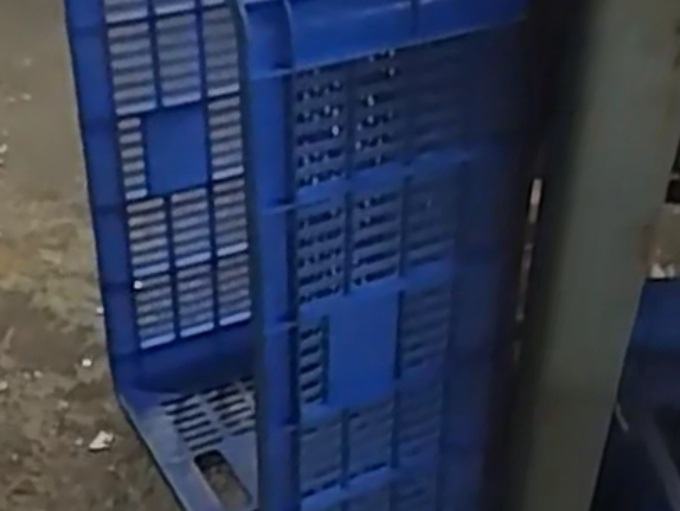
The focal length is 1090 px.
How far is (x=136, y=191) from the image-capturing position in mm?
1176

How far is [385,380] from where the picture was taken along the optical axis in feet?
2.956

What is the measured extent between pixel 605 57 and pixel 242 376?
0.665m

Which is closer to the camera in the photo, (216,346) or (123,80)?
(123,80)

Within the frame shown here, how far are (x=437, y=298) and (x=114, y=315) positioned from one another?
0.510 meters

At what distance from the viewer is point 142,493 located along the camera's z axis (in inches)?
45.94

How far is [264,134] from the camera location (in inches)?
28.10

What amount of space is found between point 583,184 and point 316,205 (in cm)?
19.7

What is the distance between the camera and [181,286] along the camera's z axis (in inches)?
49.62

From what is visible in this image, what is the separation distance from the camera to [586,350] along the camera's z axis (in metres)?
0.855

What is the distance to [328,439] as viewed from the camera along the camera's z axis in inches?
35.44

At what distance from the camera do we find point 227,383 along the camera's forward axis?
4.197 feet

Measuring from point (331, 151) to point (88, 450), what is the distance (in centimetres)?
60.9

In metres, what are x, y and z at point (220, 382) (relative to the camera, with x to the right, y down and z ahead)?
(-0.142, 0.150, 1.288)

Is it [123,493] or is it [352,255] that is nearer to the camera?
[352,255]

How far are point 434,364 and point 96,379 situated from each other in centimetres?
56.1

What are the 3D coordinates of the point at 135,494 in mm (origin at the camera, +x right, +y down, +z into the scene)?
(-221, 258, 1165)

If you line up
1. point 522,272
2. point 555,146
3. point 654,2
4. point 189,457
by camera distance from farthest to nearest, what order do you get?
1. point 189,457
2. point 522,272
3. point 555,146
4. point 654,2

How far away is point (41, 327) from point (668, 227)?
91.1 centimetres

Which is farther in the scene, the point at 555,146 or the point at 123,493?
the point at 123,493

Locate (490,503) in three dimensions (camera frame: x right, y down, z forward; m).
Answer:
(0.135, 0.224, 1.002)

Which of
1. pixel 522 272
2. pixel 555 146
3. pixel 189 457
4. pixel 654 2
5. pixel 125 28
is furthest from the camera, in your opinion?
pixel 189 457

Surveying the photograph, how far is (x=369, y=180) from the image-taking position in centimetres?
78.6
